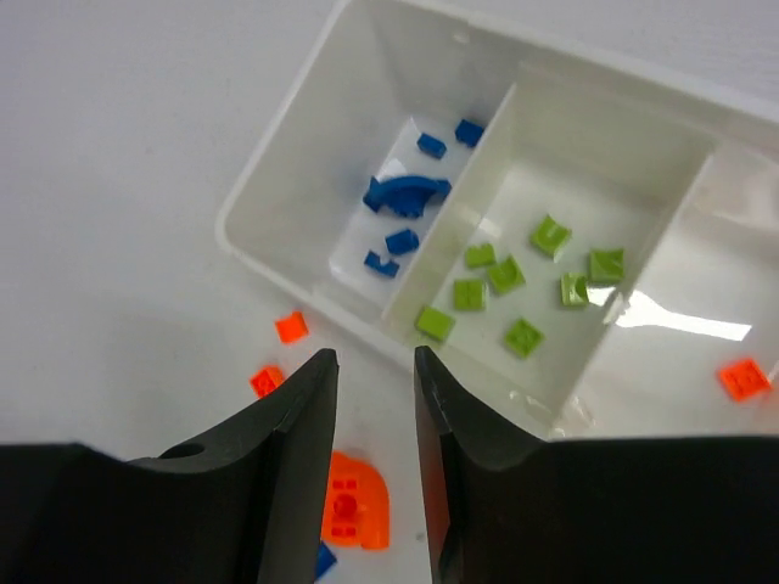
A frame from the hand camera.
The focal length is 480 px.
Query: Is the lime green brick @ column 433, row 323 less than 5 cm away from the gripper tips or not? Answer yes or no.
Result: no
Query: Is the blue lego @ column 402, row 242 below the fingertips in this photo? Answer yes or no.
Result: No.
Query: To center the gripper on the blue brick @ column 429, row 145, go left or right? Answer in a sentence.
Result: Horizontally, the blue brick @ column 429, row 145 is offset from the gripper to the right.
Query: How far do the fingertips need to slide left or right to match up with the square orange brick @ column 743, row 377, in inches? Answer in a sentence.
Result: Centering the tool tip on the square orange brick @ column 743, row 377 calls for a sideways translation of 7 in right.
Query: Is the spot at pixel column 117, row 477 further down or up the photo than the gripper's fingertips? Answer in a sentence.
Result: In the photo, the spot at pixel column 117, row 477 appears further down.
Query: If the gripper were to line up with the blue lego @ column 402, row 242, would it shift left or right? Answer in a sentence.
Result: In the photo, the blue lego @ column 402, row 242 is found to the right of the gripper.
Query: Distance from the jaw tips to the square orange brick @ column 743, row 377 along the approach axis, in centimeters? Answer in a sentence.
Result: Looking down the gripper's axis, the fingertips are behind the square orange brick @ column 743, row 377 by 3 cm.
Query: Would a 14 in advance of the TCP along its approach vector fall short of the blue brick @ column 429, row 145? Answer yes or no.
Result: no
